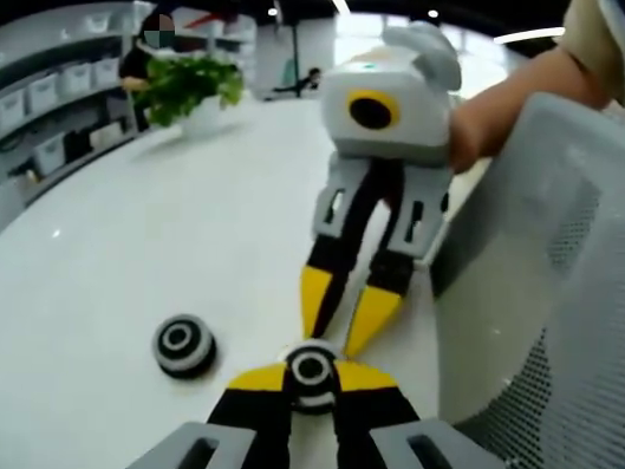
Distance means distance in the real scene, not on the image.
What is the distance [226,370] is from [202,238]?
0.15 m

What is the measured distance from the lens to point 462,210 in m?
0.21

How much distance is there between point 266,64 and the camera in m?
3.90

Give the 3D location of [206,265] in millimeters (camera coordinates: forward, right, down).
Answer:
(214, -97, 27)

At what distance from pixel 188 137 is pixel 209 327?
0.73 metres

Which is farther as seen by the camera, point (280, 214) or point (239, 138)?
point (239, 138)

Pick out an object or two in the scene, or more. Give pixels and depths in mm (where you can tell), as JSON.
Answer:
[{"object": "grey mesh chair", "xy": [555, 265]}, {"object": "black rubber ring", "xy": [310, 365]}, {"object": "green plant", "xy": [190, 82], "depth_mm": 554}]

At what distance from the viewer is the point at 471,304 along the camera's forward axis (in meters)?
0.17

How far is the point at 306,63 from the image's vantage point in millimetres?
3954

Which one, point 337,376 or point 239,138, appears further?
point 239,138

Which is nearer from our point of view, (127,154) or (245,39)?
(127,154)

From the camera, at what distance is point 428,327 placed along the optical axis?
0.16 metres

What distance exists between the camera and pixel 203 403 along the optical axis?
0.371 ft

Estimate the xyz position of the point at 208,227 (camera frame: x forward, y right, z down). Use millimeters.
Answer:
(266, -117, -9)

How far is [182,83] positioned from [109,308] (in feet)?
2.13

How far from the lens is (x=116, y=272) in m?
0.20

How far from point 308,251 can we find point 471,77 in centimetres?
518.2

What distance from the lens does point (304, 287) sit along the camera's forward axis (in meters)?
0.15
